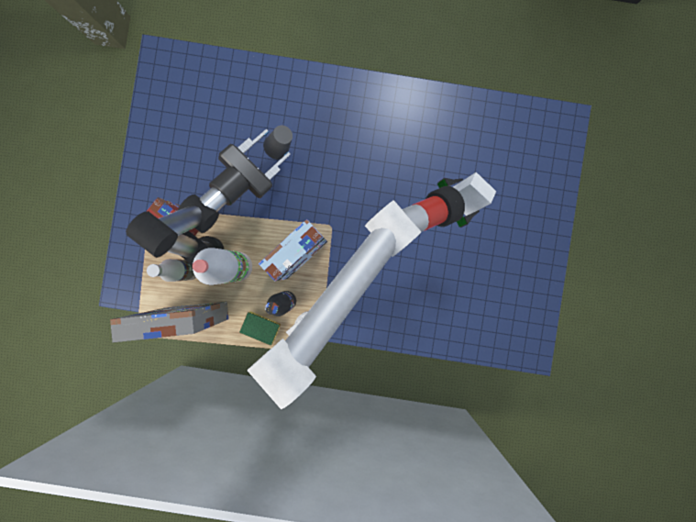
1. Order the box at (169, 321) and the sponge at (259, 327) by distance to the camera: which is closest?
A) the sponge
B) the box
B) the box
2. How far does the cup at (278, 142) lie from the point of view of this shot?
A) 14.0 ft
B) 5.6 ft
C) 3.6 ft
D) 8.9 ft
C) 3.6 ft
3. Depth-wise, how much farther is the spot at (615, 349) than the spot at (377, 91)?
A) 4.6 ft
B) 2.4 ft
B) 2.4 ft
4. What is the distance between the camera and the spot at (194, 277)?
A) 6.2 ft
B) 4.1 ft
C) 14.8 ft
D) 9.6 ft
B) 4.1 ft
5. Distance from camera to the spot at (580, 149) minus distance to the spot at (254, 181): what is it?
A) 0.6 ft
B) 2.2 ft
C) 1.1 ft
A) 0.6 ft
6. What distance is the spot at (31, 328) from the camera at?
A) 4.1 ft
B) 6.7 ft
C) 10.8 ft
B) 6.7 ft
